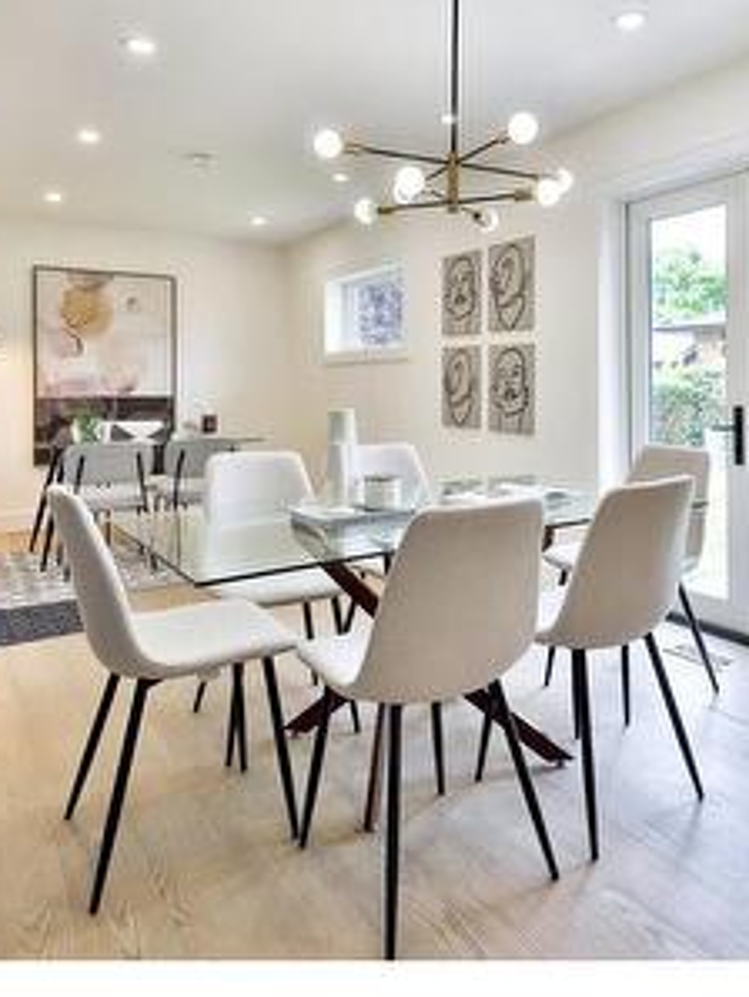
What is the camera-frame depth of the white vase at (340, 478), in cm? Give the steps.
Opposite edges: (341, 442), (342, 505)
True span across the view: about 22.1 cm
Apparent span = sqrt((342 - 341)^2 + (505 - 442)^2) = 63 px
Focal length: about 780 px
Depth = focal length * true span / apparent span = 780 * 22.1 / 63 = 273.6 cm
